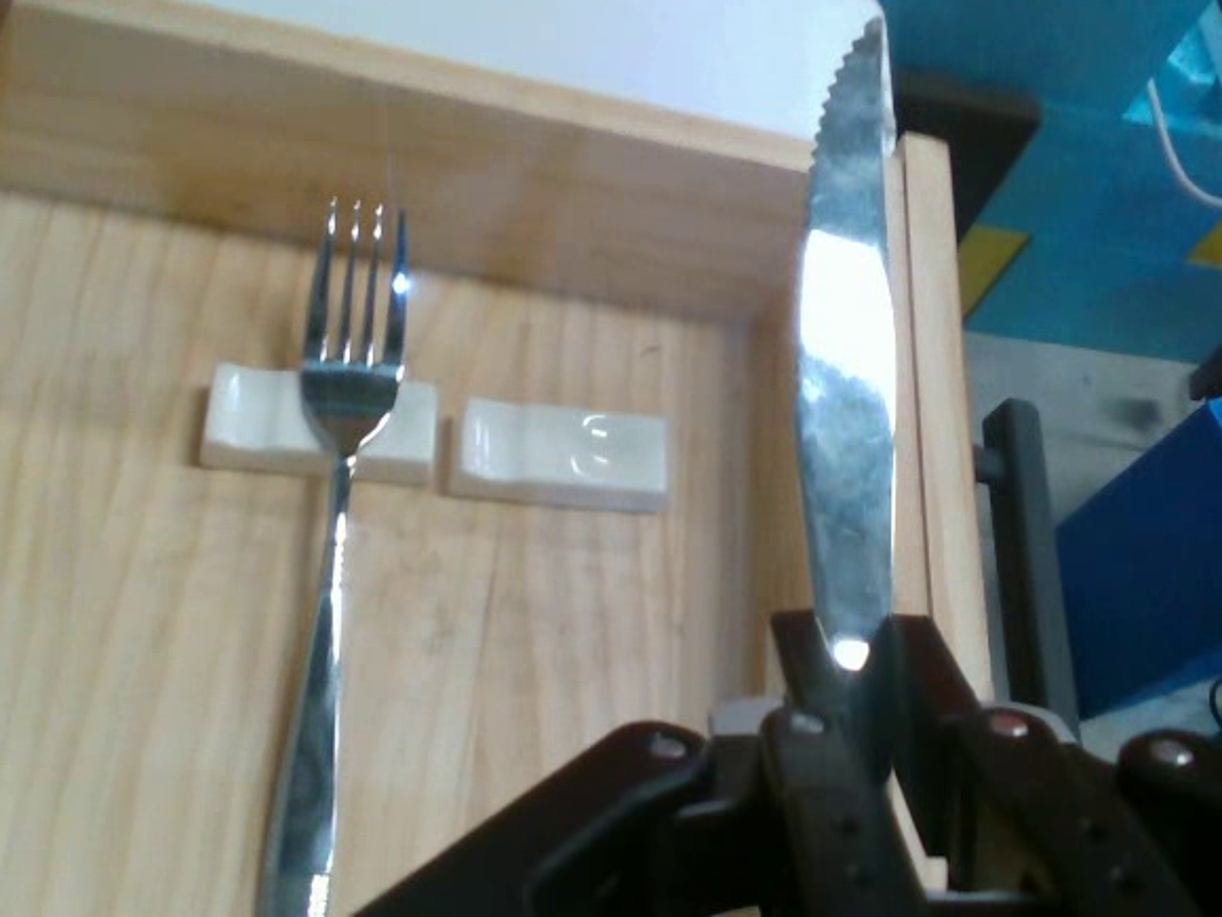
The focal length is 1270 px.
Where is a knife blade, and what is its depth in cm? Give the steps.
Pixel: (845, 310)
Opposite edges: (799, 345), (894, 345)
Size in the image = 894 - 799 = 95 px
Actual size ≈ 1.3 cm
Distance = focal length · actual size / size in the image = 1270 · 1.3 / 95 = 17.4 cm
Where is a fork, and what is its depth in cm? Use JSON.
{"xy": [350, 378], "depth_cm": 42.0}
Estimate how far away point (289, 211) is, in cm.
46.3
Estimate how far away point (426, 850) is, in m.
0.39
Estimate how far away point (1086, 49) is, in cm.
96.9
